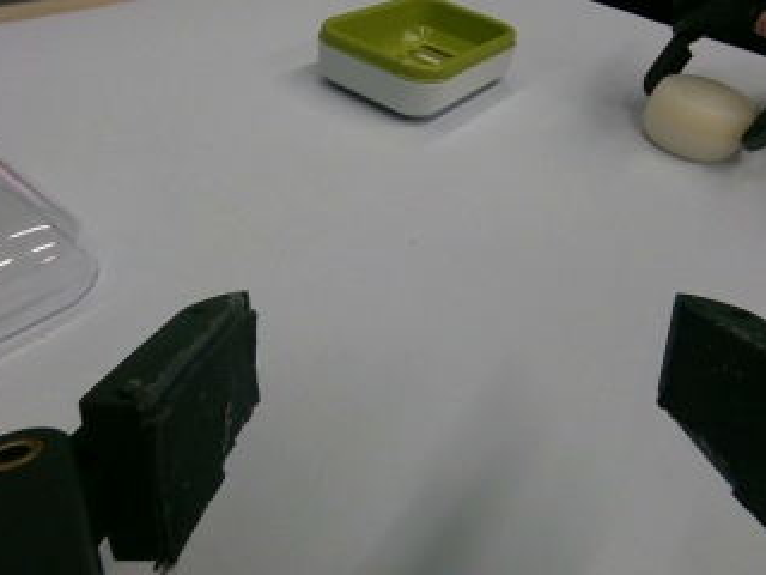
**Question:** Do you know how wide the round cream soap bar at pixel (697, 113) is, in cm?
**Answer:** ~6.2 centimeters

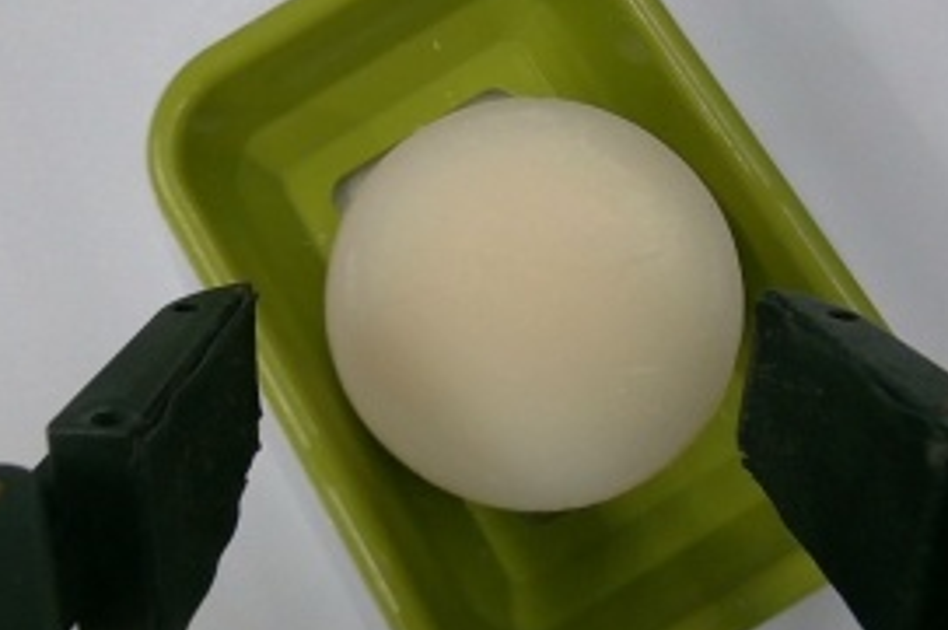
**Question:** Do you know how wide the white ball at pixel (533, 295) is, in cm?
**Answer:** ~6.0 centimeters

